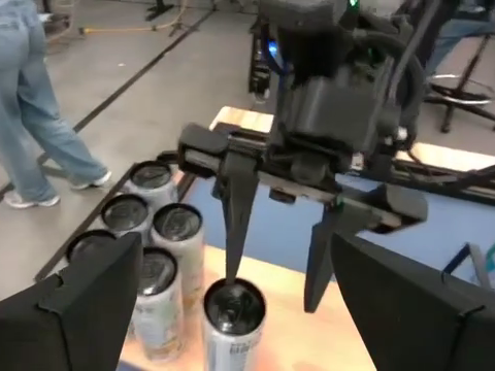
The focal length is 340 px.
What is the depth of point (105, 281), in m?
0.077
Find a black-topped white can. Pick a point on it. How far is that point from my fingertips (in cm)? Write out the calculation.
Where the fingertips would meet: at (236, 247), depth: about 11.0 cm
Black-topped white can: at (234, 302), depth: about 30.1 cm
Forward = object depth - fingertip depth = 30.1 - 11.0 = 19.1 cm
Right of the fingertips: about 1.6 cm
Down from the fingertips: about 8.4 cm
Distance = sqrt(forward^2 + right^2 + down^2) = sqrt(19.1^2 + 1.6^2 + 8.4^2) = 20.9 cm
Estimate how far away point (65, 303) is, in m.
0.061
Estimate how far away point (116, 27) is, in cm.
428.3
